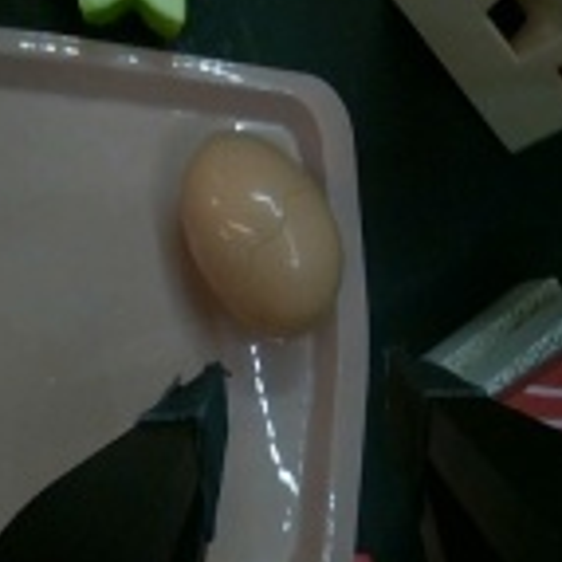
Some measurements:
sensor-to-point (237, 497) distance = 20.8 cm
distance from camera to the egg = 18.5 cm
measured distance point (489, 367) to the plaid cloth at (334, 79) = Plaid cloth not found
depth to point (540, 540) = 7.7 cm
